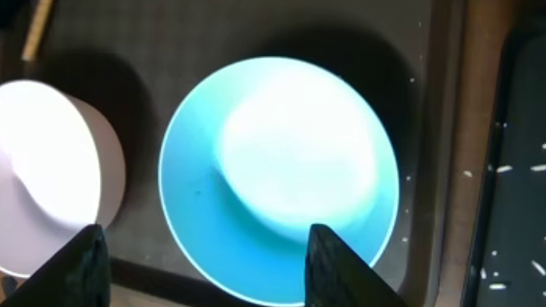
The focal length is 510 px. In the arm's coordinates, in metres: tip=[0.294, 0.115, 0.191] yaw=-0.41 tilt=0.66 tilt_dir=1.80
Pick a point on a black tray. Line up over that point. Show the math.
Black tray: pixel (182, 3)
Where the gripper would land: (353, 178)
Error right in the picture: about -0.103 m
Error up in the picture: about 0.105 m
Picture right, in the arm's axes = (cos(yaw), sin(yaw)) = (cos(-0.41), sin(-0.41)) = (0.917, -0.399)
Picture up, in the arm's axes = (-sin(yaw), cos(yaw)) = (0.399, 0.917)
Move = error right * picture right + error up * picture up = -0.103 * (0.917, -0.399) + 0.105 * (0.399, 0.917) = (-0.053, 0.137) m
New position = tip + move = (0.294, 0.115) + (-0.053, 0.137) = (0.241, 0.252) m
Length of the move = sqrt((-0.053)^2 + 0.137^2) = 0.147 m
Lined up to begin with (within 0.02 m)? 0.147 >= 0.02, so no
